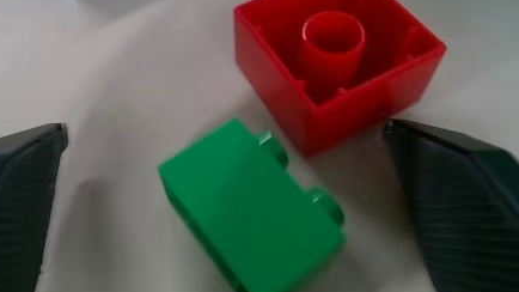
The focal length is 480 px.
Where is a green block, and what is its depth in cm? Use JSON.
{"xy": [251, 213], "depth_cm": 8.6}
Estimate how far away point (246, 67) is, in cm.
11.8
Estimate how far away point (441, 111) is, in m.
0.11
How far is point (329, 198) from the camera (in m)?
0.09
